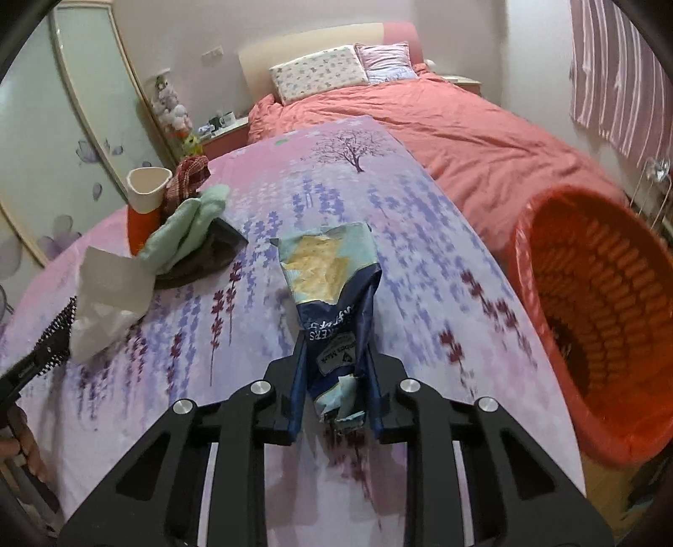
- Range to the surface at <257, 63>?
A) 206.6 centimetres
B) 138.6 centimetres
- B) 138.6 centimetres
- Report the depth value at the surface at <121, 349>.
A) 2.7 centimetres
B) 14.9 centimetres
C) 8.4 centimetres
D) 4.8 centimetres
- B) 14.9 centimetres
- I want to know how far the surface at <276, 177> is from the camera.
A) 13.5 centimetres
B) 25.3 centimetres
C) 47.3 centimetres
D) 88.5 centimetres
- B) 25.3 centimetres
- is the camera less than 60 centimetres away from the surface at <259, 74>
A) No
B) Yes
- A) No
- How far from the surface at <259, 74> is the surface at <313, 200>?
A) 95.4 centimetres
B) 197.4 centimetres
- B) 197.4 centimetres
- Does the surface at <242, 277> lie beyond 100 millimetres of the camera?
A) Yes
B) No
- A) Yes
